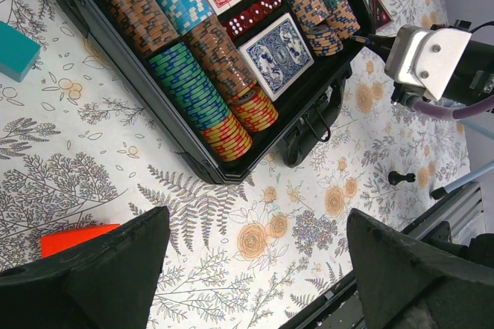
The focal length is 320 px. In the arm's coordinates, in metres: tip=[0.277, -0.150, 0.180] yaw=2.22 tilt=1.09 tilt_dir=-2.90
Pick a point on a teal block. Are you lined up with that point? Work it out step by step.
Teal block: at (9, 51)
Where the gripper would land if lowered vertically: (140, 207)
Error right in the picture ~ -0.098 m
Error up in the picture ~ 0.104 m
Picture right, in the arm's axes = (cos(yaw), sin(yaw)) = (cos(2.22), sin(2.22)) = (-0.605, 0.797)
Picture up, in the arm's axes = (-sin(yaw), cos(yaw)) = (-0.797, -0.605)
Move = error right * picture right + error up * picture up = -0.098 * (-0.605, 0.797) + 0.104 * (-0.797, -0.605) = (-0.024, -0.141) m
New position = tip + move = (0.277, -0.150) + (-0.024, -0.141) = (0.253, -0.291) m
Distance to move = sqrt((-0.024)**2 + (-0.141)**2) = 0.143 m
Lined up (within 0.02 m)? 0.143 >= 0.02, so no
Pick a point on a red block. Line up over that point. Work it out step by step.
Red block: at (57, 241)
Where the gripper would land if lowered vertically: (140, 207)
Error right in the picture ~ -0.064 m
Error up in the picture ~ -0.024 m
Picture right, in the arm's axes = (cos(yaw), sin(yaw)) = (cos(2.22), sin(2.22)) = (-0.605, 0.797)
Picture up, in the arm's axes = (-sin(yaw), cos(yaw)) = (-0.797, -0.605)
Move = error right * picture right + error up * picture up = -0.064 * (-0.605, 0.797) + (-0.024) * (-0.797, -0.605) = (0.058, -0.036) m
New position = tip + move = (0.277, -0.150) + (0.058, -0.036) = (0.335, -0.186) m
Distance to move = sqrt(0.058**2 + (-0.036)**2) = 0.068 m
Lined up already (within 0.02 m)? 0.068 >= 0.02, so no
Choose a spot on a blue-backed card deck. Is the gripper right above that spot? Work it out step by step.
Blue-backed card deck: at (277, 55)
Where the gripper would land if lowered vertically: (140, 207)
Error right in the picture ~ 0.132 m
Error up in the picture ~ 0.164 m
Picture right, in the arm's axes = (cos(yaw), sin(yaw)) = (cos(2.22), sin(2.22)) = (-0.605, 0.797)
Picture up, in the arm's axes = (-sin(yaw), cos(yaw)) = (-0.797, -0.605)
Move = error right * picture right + error up * picture up = 0.132 * (-0.605, 0.797) + 0.164 * (-0.797, -0.605) = (-0.211, 0.006) m
New position = tip + move = (0.277, -0.150) + (-0.211, 0.006) = (0.066, -0.144) m
Distance to move = sqrt((-0.211)**2 + 0.006**2) = 0.211 m
Lined up (within 0.02 m)? 0.211 >= 0.02, so no
